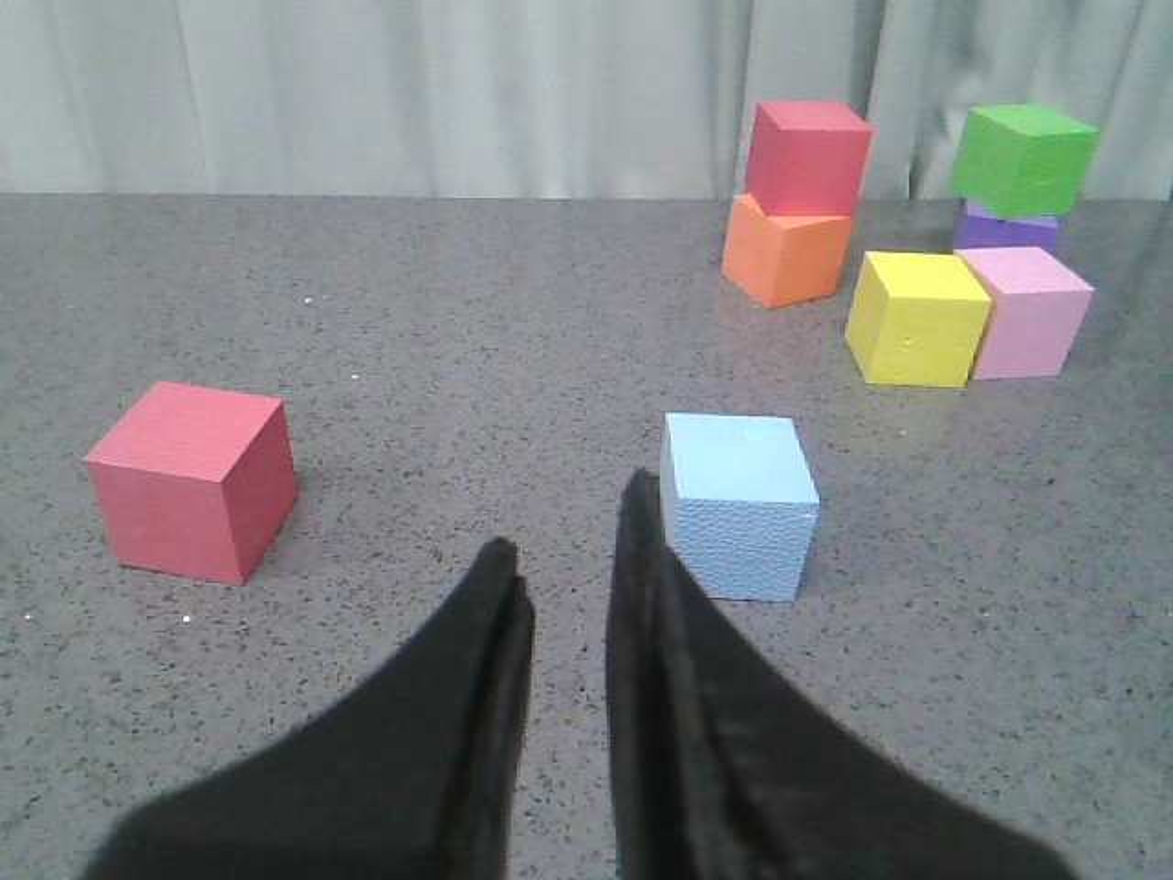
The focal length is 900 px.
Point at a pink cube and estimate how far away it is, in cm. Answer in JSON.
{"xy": [193, 468], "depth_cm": 37.0}
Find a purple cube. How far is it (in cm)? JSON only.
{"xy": [979, 228], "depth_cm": 63.5}
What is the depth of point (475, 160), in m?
0.75
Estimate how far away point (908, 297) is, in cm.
52.4
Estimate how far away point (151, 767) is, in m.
0.33
